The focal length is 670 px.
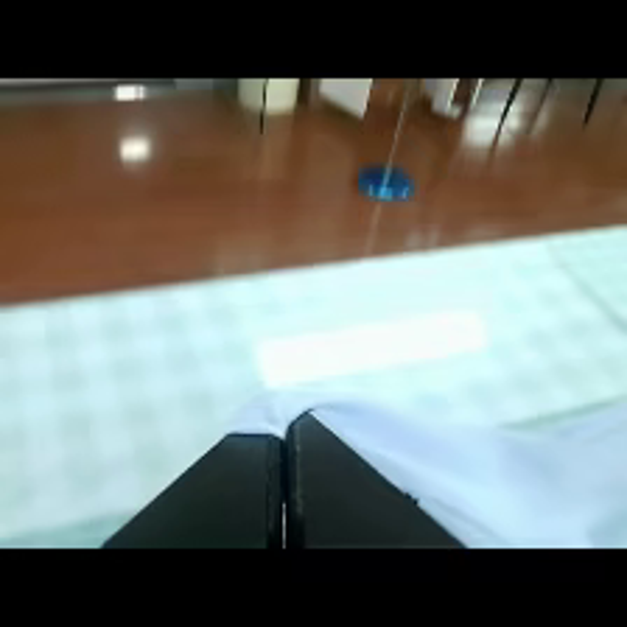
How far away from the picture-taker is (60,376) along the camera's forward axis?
2.841 ft

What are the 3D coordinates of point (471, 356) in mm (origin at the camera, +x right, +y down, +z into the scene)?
(261, 47, 976)

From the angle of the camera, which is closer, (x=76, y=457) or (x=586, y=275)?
(x=76, y=457)

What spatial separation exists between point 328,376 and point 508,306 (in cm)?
34.0

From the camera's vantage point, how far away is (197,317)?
968 mm

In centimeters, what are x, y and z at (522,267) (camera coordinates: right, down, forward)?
(39.0, -9.7, 114.0)

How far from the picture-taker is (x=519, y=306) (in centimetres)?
106.7

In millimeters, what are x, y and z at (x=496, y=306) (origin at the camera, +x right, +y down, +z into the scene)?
(323, -28, 1061)

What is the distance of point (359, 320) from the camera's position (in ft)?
3.291

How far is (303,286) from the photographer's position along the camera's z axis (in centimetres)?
104.1

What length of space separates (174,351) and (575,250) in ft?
2.410

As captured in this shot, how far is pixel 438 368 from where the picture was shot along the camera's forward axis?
954 mm

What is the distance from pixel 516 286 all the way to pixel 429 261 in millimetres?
146

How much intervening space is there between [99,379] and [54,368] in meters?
0.062

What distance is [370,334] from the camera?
3.232 feet

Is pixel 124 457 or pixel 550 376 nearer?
pixel 124 457

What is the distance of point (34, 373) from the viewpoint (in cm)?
86.4

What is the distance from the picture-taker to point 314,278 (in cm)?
105.7

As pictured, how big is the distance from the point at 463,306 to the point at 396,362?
0.578 feet

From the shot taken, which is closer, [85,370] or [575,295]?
[85,370]

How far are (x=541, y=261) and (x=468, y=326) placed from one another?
236mm
